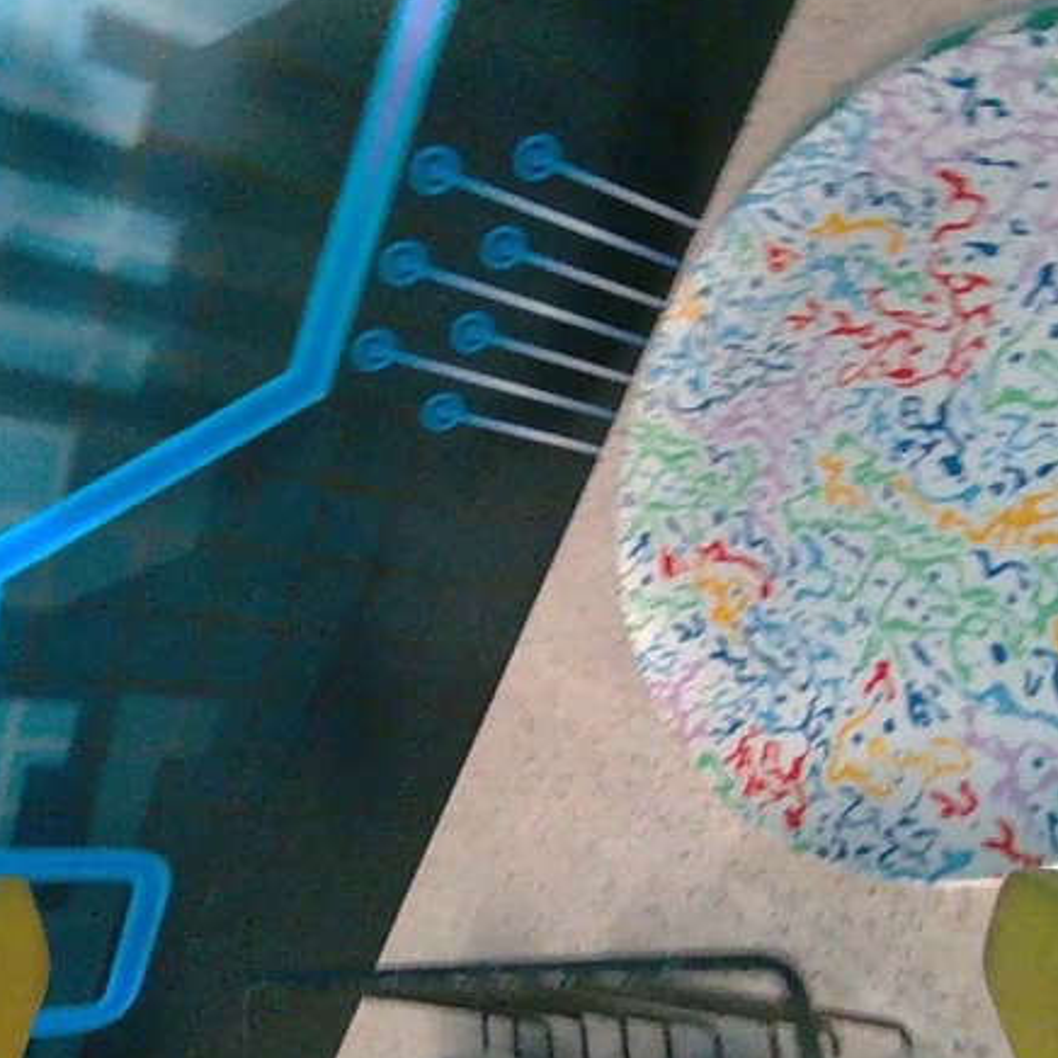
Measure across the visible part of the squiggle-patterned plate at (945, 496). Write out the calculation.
Physical size: about 25.5 cm
Edges: (945, 44), (945, 879)
Apparent size = 879 - 44 = 835 px
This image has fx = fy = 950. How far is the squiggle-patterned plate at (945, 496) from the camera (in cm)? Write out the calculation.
Distance from the camera = focal length * physical size / apparent size = 950 * 25.5 / 835 = 29.0 cm
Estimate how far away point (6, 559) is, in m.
0.38
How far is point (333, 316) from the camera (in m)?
0.38
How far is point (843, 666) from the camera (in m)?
0.31
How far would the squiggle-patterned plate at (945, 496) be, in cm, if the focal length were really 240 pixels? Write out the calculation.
Distance from the camera = focal length * physical size / apparent size = 240 * 25.5 / 835 = 7.3 cm
